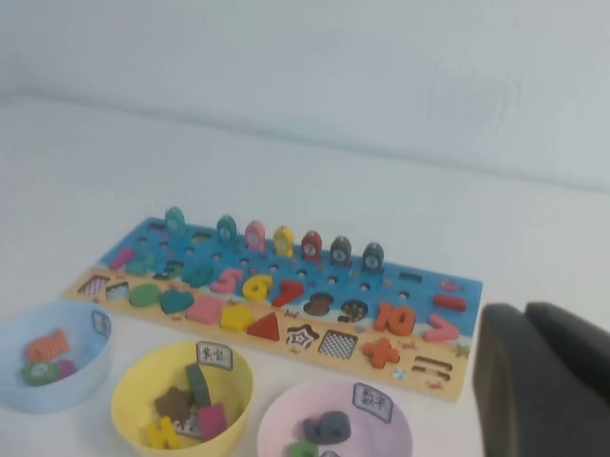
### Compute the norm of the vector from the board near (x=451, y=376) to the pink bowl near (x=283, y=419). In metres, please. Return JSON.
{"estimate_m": 0.165}

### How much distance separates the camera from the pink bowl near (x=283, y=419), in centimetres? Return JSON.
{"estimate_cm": 48.0}

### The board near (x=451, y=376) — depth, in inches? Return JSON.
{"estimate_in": 21.0}

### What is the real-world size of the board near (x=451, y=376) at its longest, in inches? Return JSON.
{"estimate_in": 17.4}

